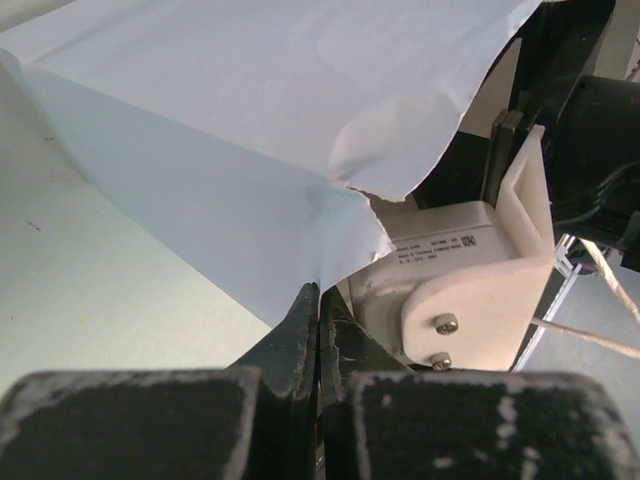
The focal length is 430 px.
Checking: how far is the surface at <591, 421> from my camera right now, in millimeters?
About 31 millimeters.
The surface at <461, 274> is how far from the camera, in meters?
About 0.099 meters.
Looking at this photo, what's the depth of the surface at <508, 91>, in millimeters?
About 150 millimeters.
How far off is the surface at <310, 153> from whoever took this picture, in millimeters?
About 106 millimeters.
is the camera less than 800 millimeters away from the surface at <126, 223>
Yes.
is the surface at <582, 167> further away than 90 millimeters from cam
Yes.
